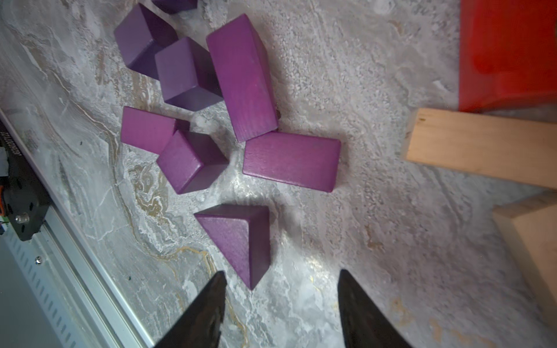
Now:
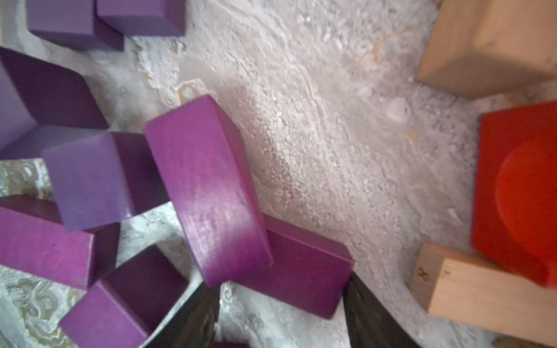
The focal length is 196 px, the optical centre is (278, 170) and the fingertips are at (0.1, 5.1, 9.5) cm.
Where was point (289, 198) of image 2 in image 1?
[298, 90]
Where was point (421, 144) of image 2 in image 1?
[405, 29]
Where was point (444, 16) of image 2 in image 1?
out of view
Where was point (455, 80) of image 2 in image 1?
out of view
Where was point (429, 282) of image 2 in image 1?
[409, 136]
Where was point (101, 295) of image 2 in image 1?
[177, 138]
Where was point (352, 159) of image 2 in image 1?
[346, 52]
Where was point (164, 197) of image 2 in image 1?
[216, 94]
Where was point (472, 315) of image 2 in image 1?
[449, 158]
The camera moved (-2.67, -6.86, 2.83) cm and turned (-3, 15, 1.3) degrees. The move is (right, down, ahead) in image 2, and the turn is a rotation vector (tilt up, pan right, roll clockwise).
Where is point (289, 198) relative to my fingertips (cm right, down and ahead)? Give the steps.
Same point in image 1: (298, 90)
Lens distortion: small
Corrected for the turn = (298, 90) rotated by (3, -15, -1.3) degrees = (244, 77)
Disparity in y = 77 - 198 = -121 px
Pixels from centre = 77 - 170 = -93 px
Depth = (focal length * move down - pixels from centre * move ahead) / disparity = (196 * (-6.86) - (-93) * 2.83) / (-121) = (-1344.56 - (-263.19)) / (-121) = -1081.37 / (-121) = 8.9 cm
Right of the camera = (x - centre x) * depth / focal length = (289 - 278) * 8.9 / 196 = 0.5 cm
Down from the camera = (y - centre y) * depth / focal length = (198 - 170) * 8.9 / 196 = 1.3 cm
From the fingertips = (right, down, depth) - fingertips = (0.5, 1.3, 8.9) - (0.1, 5.1, 9.5) = (0.4, -3.8, -0.6) cm
Between the fingers? no
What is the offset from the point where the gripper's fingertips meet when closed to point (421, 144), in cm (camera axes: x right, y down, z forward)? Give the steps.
Same point in image 1: (405, 29)
Lens distortion: small, but non-square pixels can throw off triangulation
Estimated depth ~ 8.9 cm
Right of the camera = (x - centre x) * depth / focal length = (421 - 278) * 8.9 / 196 = 6.5 cm
Down from the camera = (y - centre y) * depth / focal length = (144 - 170) * 8.9 / 196 = -1.2 cm
From the fingertips = (right, down, depth) - fingertips = (6.5, -1.2, 8.9) - (0.1, 5.1, 9.5) = (6.4, -6.3, -0.6) cm
Between the fingers? no
